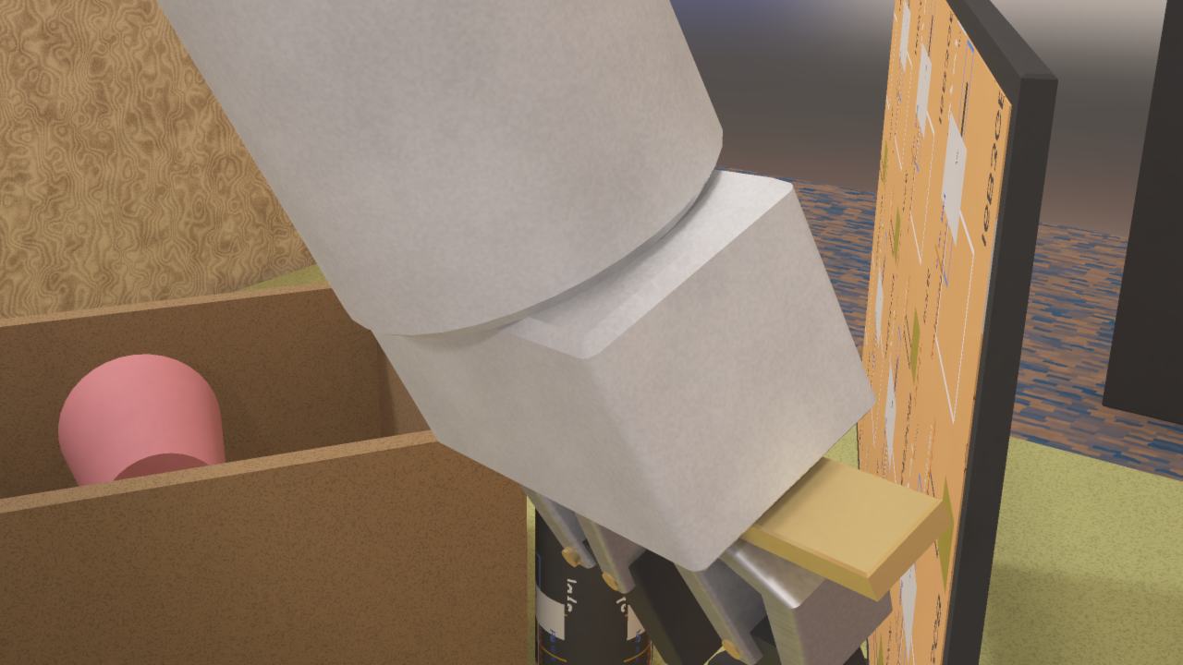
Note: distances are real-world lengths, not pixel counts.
| the point at x=494, y=574 to the point at x=545, y=129 dist | 0.550 metres |
| the point at x=241, y=453 camera range | 0.904 metres |
| Distance (the point at x=310, y=261, the point at x=241, y=453) | 0.607 metres |
| camera range to the point at x=494, y=574 | 0.718 metres |
| viewer distance to the point at x=327, y=558 | 0.675 metres |
| the point at x=71, y=625 camera distance | 0.634 metres |
